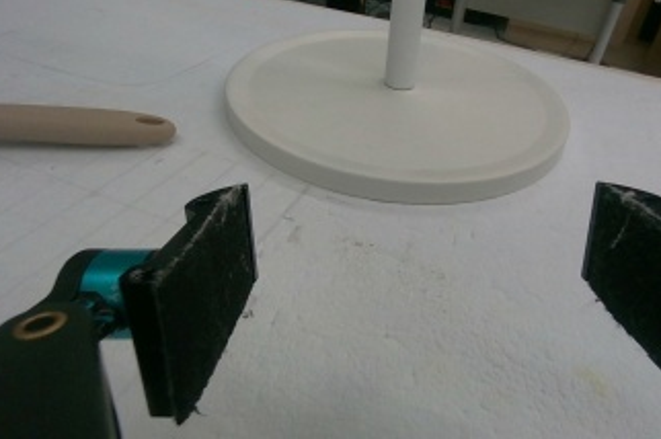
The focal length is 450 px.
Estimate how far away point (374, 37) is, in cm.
34.9
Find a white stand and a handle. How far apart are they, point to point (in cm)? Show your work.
White stand: pixel (442, 134), depth ≈ 23.3 cm
Handle: pixel (3, 122), depth ≈ 20.5 cm
Offset in the image plane ≈ 20.8 cm
Depth offset = 23.3 - 20.5 = 2.8 cm
Distance = sqrt(offset in the image plane^2 + depth offset^2) = sqrt(20.8^2 + 2.8^2) = 21.0 cm
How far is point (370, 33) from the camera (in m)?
0.36
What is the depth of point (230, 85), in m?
0.26
